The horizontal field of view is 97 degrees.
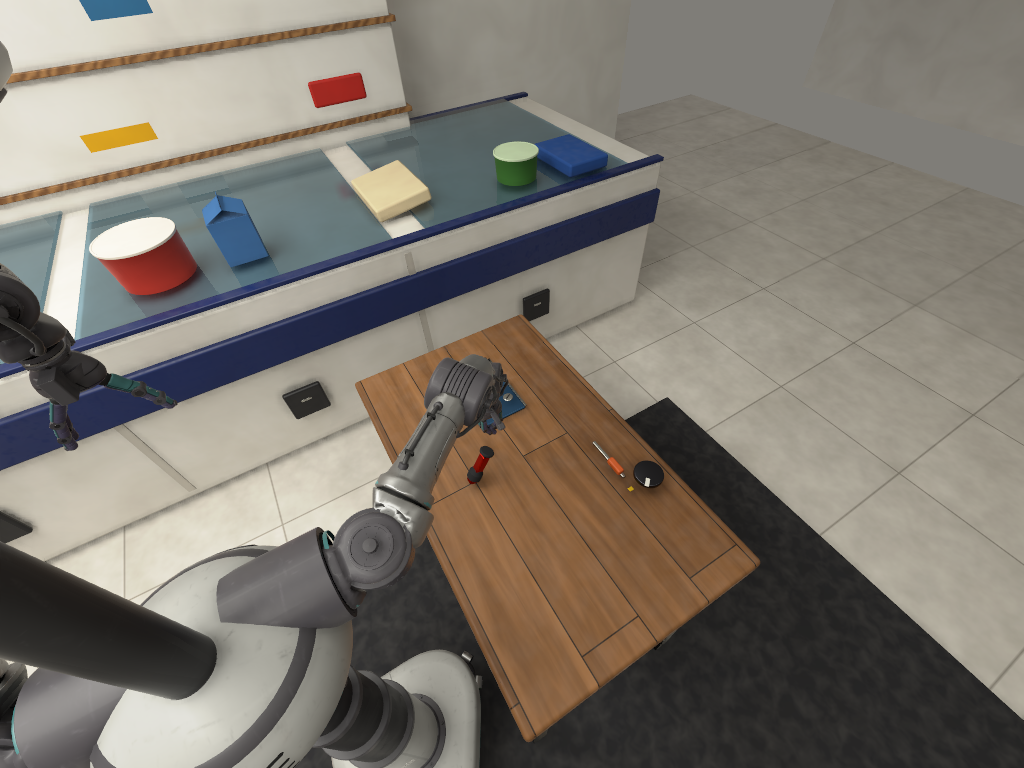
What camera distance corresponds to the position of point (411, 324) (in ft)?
6.709

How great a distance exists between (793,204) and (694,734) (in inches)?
145.45

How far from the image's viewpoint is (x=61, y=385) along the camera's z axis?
426mm

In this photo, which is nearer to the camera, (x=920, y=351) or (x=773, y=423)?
(x=773, y=423)

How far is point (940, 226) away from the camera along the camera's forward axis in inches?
128.19

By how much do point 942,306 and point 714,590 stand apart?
9.528ft

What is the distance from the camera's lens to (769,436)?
6.966 feet

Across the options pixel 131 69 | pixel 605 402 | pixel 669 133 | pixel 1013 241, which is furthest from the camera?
pixel 669 133

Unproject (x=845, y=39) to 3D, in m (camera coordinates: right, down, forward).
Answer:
(3.601, -3.719, 4.866)

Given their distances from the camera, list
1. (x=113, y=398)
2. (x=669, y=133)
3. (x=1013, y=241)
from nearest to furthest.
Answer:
(x=113, y=398) < (x=1013, y=241) < (x=669, y=133)

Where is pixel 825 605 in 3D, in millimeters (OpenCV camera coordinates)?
(1121, 792, 1611)

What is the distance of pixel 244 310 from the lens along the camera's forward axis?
5.306ft

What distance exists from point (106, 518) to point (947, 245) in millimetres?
5062

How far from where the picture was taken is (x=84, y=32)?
5.835ft

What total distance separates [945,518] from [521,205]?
2165 mm

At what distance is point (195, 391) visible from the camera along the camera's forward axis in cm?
169.0

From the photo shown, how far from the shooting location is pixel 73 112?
6.231 feet

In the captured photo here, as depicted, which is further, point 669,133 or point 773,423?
point 669,133

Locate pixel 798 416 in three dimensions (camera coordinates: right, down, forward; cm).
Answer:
(139.4, 15.8, 219.3)

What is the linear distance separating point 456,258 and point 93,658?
5.861 feet

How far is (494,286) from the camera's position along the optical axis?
215.6 centimetres

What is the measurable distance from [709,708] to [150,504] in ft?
7.536

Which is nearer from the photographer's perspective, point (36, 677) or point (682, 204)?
point (36, 677)
